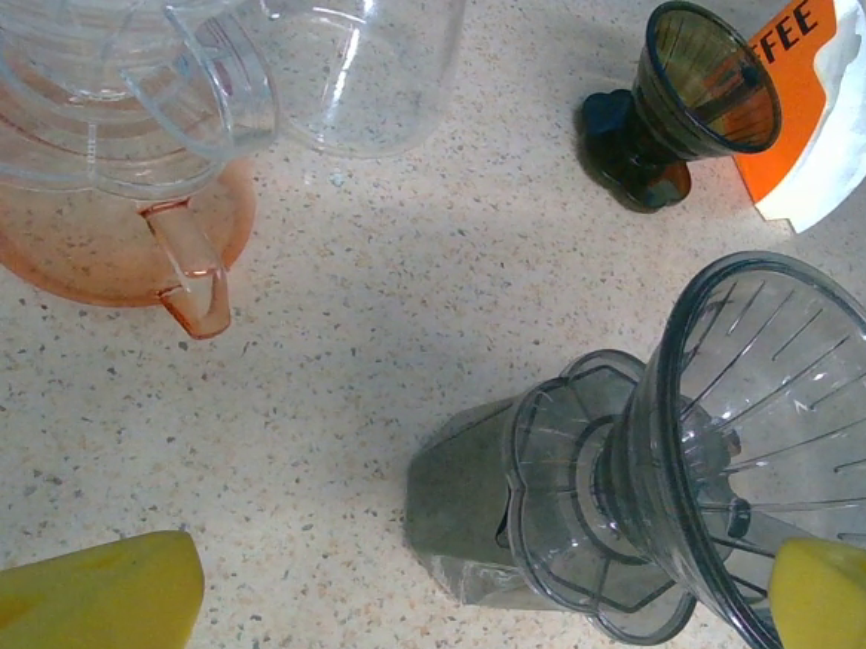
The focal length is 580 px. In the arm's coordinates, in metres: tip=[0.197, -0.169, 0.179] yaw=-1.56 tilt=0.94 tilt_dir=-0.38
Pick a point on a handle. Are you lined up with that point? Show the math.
Handle: pixel (196, 300)
Where the gripper would land, going straight down: (290, 573)
Gap right in the picture ≈ -0.051 m
Gap up in the picture ≈ 0.084 m
Picture right, in the arm's axes = (cos(yaw), sin(yaw)) = (cos(-1.56), sin(-1.56)) = (0.011, -1.000)
Picture up, in the arm's axes = (-sin(yaw), cos(yaw)) = (1.000, 0.011)
Move = gap right × picture right + gap up × picture up = -0.051 × (0.011, -1.000) + 0.084 × (1.000, 0.011) = (0.083, 0.052) m
Target = tip + move = (0.197, -0.169) + (0.083, 0.052) = (0.280, -0.117) m
Distance to move = √(0.083² + 0.052²) = 0.098 m
Lined up (within 0.02 m)? 0.098 ≥ 0.02, so no
